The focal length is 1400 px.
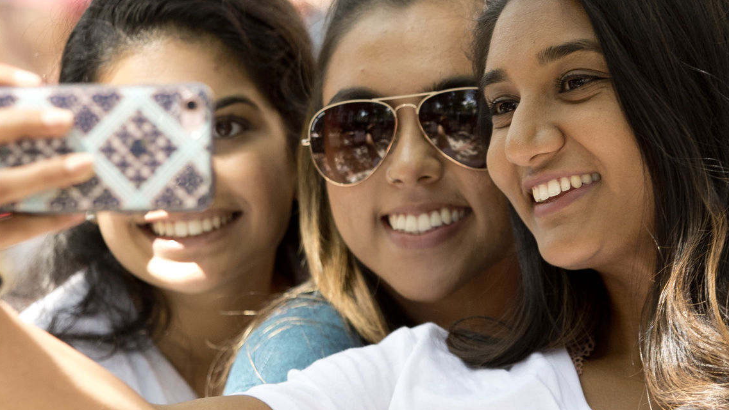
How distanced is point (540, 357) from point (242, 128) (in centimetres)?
63

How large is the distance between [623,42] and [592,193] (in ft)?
0.61

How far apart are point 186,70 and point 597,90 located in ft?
2.29

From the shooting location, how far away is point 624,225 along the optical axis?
173 centimetres

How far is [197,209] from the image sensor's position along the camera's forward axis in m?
1.43

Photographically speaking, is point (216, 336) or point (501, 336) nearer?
point (501, 336)

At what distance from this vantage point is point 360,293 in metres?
2.10

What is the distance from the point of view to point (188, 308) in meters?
2.26

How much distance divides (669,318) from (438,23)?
0.58 meters

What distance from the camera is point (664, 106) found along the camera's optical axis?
5.52 feet

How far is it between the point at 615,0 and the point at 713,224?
294 millimetres

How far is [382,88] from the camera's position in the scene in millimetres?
2007

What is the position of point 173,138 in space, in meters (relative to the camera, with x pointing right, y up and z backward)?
(-0.19, 0.07, -1.40)

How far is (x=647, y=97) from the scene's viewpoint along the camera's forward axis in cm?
168

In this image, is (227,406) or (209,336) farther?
(209,336)

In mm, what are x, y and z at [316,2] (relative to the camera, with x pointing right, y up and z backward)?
(-133, 560, -3861)

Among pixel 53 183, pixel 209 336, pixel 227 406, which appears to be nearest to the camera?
pixel 53 183

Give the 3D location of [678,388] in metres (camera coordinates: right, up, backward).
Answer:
(0.37, -0.21, -1.67)

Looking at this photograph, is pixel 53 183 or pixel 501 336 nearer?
pixel 53 183

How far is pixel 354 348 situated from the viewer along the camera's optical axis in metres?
1.88

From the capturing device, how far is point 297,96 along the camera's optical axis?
89.3 inches

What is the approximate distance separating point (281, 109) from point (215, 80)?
0.48 ft

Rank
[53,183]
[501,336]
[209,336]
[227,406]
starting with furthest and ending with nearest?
[209,336]
[501,336]
[227,406]
[53,183]
